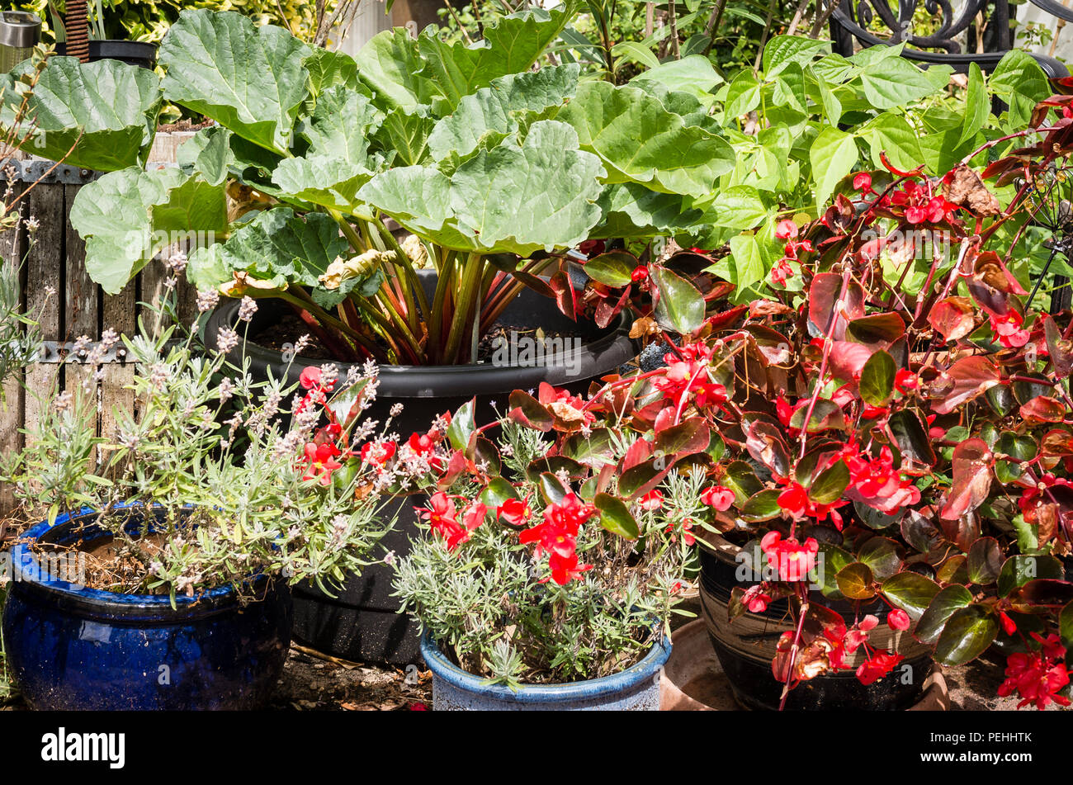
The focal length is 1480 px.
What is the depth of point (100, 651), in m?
1.461
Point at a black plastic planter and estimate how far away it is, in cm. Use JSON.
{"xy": [421, 400], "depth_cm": 171.3}
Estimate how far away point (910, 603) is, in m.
1.415
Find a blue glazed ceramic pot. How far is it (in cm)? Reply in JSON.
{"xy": [547, 696], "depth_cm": 140.5}
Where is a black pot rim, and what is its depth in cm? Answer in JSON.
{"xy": [447, 376], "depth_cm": 168.9}
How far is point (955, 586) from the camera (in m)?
1.389
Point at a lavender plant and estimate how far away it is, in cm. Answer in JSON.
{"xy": [555, 578], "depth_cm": 137.4}
